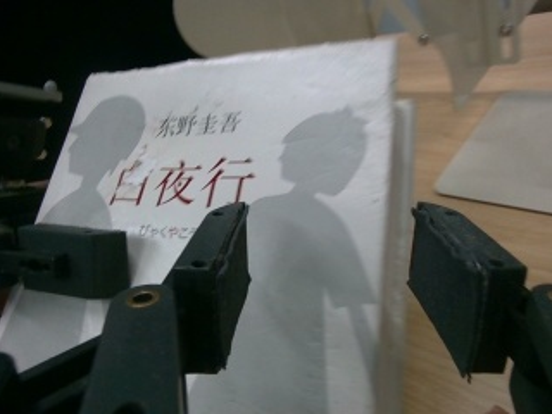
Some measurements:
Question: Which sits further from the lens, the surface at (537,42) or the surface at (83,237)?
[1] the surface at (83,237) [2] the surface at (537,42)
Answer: 2

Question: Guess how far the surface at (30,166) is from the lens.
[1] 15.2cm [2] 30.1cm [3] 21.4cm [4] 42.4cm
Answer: 3

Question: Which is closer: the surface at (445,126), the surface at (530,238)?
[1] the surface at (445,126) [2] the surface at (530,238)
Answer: 2

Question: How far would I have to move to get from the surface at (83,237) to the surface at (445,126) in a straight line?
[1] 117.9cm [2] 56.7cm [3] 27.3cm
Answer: 3

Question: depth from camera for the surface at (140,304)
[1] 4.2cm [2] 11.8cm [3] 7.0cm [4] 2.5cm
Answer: 3

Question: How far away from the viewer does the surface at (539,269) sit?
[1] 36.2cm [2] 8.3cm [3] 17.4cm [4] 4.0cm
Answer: 3

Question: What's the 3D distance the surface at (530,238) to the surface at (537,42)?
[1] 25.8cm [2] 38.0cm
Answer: 1

